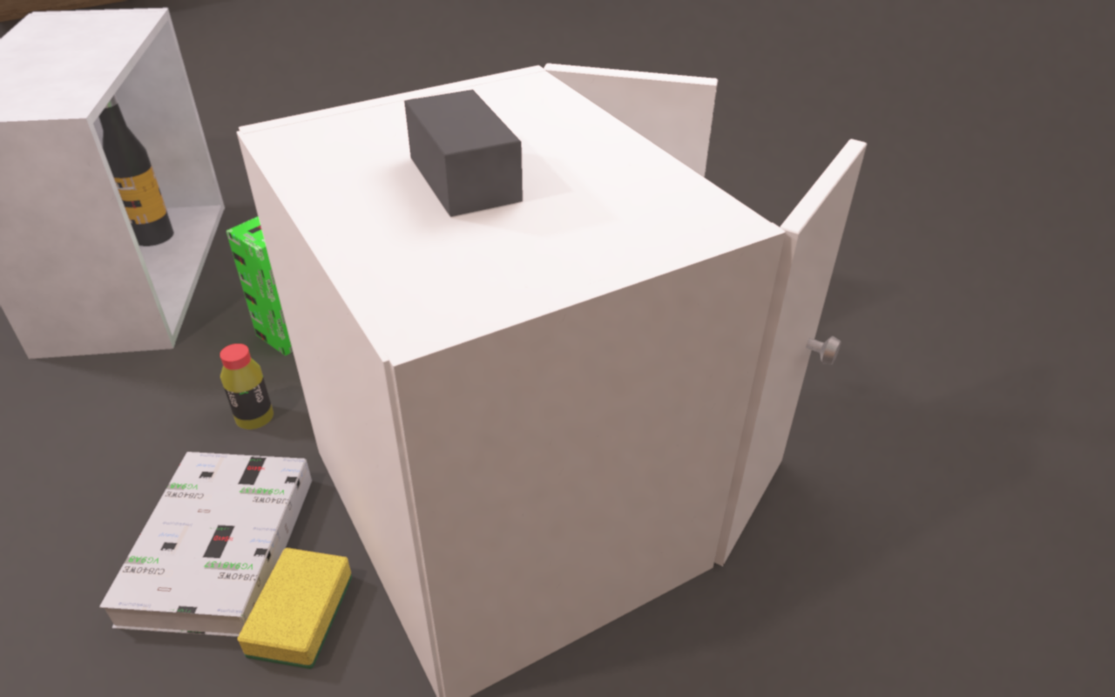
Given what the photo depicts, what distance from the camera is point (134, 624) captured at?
0.76 m

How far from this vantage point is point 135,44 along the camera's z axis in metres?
1.05

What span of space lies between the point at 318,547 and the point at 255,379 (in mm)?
217

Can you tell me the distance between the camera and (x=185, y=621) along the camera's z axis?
75.4cm

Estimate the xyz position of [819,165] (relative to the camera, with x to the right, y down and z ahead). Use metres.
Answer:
(0.478, -0.335, 1.498)

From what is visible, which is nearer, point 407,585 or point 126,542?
point 407,585

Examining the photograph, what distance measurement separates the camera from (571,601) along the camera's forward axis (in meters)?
0.71

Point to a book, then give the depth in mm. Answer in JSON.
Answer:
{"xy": [209, 544], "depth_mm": 797}

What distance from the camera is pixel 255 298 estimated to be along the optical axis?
1.04 metres

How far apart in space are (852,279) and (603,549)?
0.71m

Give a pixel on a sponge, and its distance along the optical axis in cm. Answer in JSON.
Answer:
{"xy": [296, 608], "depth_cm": 74.8}

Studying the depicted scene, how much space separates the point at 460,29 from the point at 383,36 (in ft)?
0.62

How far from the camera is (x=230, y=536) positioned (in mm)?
805

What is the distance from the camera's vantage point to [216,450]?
0.94 m

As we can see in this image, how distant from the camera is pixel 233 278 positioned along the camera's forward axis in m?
1.21

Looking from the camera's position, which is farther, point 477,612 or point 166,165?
point 166,165

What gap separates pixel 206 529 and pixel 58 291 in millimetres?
411

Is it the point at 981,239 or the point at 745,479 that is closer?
the point at 745,479

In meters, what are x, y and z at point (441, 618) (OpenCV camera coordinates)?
(-0.089, 0.206, 0.627)
